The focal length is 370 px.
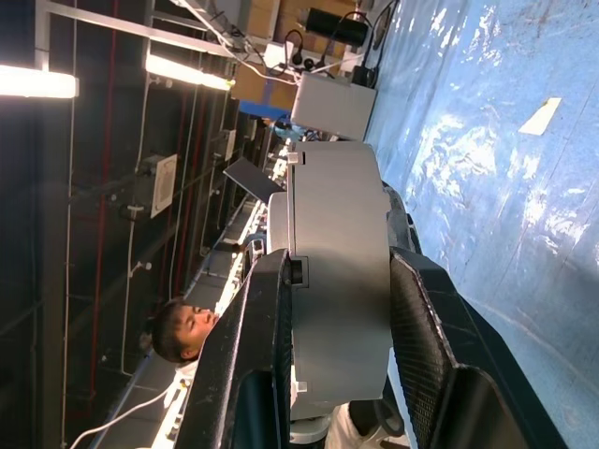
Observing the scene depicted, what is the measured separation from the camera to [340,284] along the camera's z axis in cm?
8.9

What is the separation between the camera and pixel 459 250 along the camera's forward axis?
24.9cm

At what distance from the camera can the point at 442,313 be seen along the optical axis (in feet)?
0.219

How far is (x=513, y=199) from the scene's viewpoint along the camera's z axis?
203 mm

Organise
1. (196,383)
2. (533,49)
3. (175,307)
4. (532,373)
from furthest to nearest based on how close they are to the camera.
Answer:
(175,307), (533,49), (532,373), (196,383)

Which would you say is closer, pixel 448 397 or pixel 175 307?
pixel 448 397

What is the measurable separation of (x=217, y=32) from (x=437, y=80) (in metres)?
0.679

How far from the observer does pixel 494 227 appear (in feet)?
0.705

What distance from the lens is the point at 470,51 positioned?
0.309 m

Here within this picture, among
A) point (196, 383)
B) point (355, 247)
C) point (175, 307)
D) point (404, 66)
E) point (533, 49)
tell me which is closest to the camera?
point (196, 383)

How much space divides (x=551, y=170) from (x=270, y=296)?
0.566 feet

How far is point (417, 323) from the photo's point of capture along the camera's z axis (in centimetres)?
7.2

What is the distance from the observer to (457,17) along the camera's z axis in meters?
0.365

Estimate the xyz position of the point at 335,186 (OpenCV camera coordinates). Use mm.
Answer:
(10, -10, 96)

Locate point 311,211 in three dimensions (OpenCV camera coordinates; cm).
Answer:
(0.4, -0.3, 9.3)

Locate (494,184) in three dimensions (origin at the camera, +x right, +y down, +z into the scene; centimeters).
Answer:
(12.1, -2.5, 22.5)

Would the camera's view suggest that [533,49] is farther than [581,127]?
Yes

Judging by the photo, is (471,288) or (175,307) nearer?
(471,288)

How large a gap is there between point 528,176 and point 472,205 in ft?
0.170

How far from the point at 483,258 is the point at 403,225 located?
0.136 meters

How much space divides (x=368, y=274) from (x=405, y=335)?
0.66 inches

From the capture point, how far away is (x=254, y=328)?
0.066 m

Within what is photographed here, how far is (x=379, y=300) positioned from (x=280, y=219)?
37 millimetres
